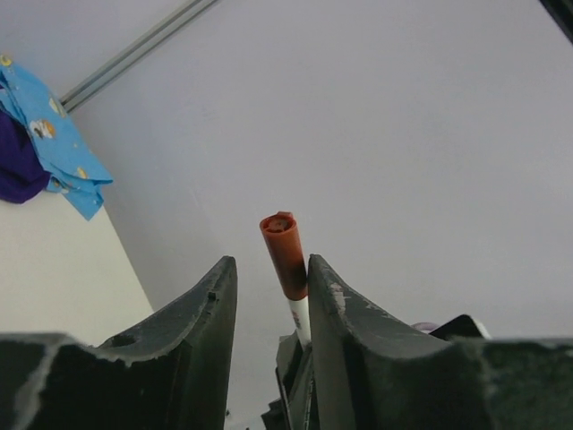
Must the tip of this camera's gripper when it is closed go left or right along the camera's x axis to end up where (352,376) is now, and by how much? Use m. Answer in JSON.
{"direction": "right", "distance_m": 0.017}

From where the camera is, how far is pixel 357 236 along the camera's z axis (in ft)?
2.509

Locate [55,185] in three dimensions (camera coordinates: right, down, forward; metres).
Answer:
(-0.422, -0.053, 0.689)

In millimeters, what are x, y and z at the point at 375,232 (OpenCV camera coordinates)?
(173, 34, 758)

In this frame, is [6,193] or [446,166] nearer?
[6,193]

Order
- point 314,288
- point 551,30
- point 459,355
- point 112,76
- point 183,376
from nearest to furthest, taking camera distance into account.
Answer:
point 459,355, point 183,376, point 314,288, point 551,30, point 112,76

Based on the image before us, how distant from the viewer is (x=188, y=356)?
7.5 cm

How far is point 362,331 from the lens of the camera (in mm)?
79

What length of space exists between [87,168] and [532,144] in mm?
853

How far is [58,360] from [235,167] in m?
0.797

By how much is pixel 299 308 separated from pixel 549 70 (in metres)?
0.775

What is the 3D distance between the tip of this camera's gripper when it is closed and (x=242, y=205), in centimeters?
67.4

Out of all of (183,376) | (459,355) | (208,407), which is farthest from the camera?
(208,407)

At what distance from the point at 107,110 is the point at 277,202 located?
18.21 inches

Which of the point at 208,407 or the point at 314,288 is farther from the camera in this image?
the point at 314,288

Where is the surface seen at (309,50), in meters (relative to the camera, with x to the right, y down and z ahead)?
(0.046, -0.337, 0.794)

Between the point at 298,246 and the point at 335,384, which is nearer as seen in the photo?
the point at 335,384

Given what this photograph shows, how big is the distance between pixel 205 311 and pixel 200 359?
0.011 meters

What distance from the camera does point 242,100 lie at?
0.822m

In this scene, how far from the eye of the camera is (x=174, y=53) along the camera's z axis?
85.8cm

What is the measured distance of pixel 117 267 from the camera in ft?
2.445

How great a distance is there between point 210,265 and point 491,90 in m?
0.646

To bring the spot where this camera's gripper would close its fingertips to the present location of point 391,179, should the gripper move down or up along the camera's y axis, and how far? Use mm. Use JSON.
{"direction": "up", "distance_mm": 87}

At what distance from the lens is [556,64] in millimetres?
698

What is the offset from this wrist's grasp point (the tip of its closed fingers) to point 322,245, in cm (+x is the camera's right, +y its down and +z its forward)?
(7.8, 4.1, 63.0)

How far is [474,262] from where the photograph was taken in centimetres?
71.9

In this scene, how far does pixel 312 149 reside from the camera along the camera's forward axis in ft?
2.584
